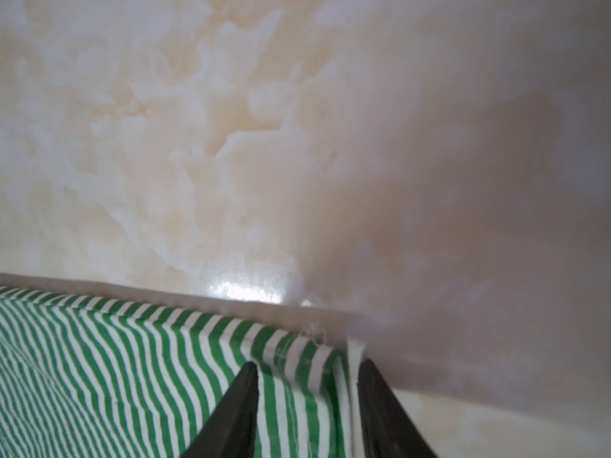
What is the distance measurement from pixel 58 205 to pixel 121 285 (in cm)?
4.3

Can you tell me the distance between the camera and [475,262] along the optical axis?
75mm

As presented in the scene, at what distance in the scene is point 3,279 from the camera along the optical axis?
14.6 cm

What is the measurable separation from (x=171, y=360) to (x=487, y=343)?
4.90 inches

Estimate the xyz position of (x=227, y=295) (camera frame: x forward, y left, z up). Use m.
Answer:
(0.104, 0.031, -0.025)

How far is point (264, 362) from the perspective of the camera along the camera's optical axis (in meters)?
0.10

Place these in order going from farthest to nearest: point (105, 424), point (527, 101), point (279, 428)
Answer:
point (105, 424) → point (279, 428) → point (527, 101)

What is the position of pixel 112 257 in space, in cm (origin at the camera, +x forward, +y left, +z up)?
(11.6, 8.7, -1.2)

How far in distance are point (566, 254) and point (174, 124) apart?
0.404 ft

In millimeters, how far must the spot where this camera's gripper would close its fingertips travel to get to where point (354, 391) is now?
21

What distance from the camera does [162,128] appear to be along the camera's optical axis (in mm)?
90

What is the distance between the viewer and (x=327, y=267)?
3.47 inches

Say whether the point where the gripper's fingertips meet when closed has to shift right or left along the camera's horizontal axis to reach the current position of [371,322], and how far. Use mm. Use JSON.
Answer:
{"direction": "right", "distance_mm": 24}

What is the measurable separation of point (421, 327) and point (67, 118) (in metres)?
0.15

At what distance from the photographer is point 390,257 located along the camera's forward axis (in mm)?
81

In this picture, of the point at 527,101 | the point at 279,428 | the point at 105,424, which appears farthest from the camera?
the point at 105,424

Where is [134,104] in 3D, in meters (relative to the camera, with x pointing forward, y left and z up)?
(0.091, 0.060, 0.041)

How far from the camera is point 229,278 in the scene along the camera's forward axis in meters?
0.10

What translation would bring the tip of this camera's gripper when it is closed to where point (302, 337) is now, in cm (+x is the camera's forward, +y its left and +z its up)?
(0.4, 0.1, 1.1)

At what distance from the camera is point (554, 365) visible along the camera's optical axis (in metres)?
0.08

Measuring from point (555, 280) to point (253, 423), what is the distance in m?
0.10

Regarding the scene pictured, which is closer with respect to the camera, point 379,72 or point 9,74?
point 379,72

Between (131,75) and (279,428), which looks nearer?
(131,75)

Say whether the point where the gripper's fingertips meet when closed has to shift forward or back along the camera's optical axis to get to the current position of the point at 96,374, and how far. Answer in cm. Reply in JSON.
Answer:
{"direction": "forward", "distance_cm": 4.6}

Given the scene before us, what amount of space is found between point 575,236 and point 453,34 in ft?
0.19

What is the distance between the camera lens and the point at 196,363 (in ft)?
0.36

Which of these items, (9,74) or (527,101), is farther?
(9,74)
